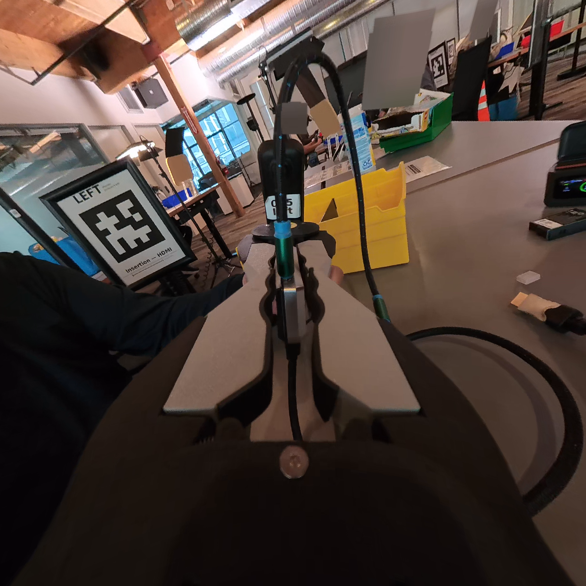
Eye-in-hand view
[request] please estimate depth for the framed sign near x=117, y=222
[A] 26.7 inches
[B] 7.6 inches
[C] 14.2 inches
[D] 4.0 inches
[reply] A
[request] please estimate depth for the grey table near x=475, y=222
[A] 65.0 inches
[B] 24.9 inches
[C] 15.4 inches
[D] 40.2 inches
[reply] C
[request] please estimate depth for pixel x=471, y=305
[A] 10.6 inches
[B] 18.4 inches
[reply] A
[request] please estimate depth for the switch near x=293, y=310
[A] 12.3 inches
[B] 5.7 inches
[reply] B
[request] please estimate depth for the yellow bin near x=387, y=235
[A] 6.3 inches
[B] 13.7 inches
[C] 30.0 inches
[reply] B
[request] please estimate depth for the capped plug near x=536, y=309
[A] 2.7 inches
[B] 15.4 inches
[C] 4.9 inches
[D] 8.7 inches
[reply] D
[request] How far is the black box near x=558, y=223 from me, looking through this camera?
[A] 11.7 inches
[B] 28.4 inches
[C] 44.1 inches
[D] 18.2 inches
[reply] A
